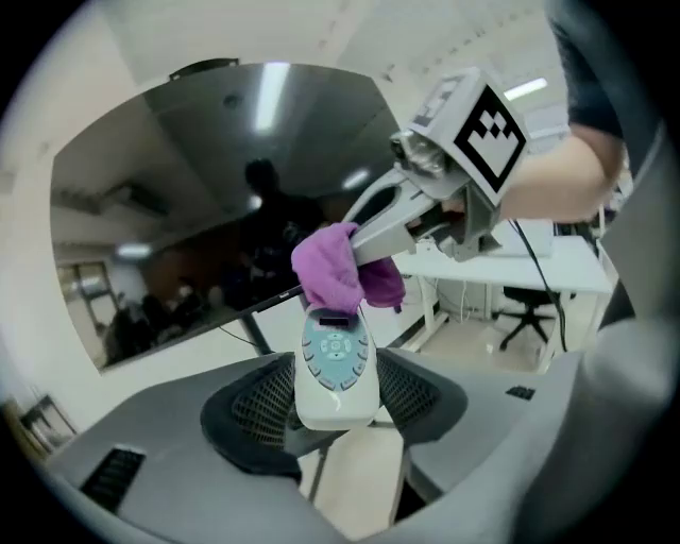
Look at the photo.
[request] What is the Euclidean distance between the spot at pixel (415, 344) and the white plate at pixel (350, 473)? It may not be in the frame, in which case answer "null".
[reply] null
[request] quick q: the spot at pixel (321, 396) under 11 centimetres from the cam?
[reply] yes
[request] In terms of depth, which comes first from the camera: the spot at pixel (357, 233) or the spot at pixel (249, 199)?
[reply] the spot at pixel (357, 233)
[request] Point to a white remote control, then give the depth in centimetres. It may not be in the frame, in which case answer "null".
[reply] (336, 366), 8.3 centimetres
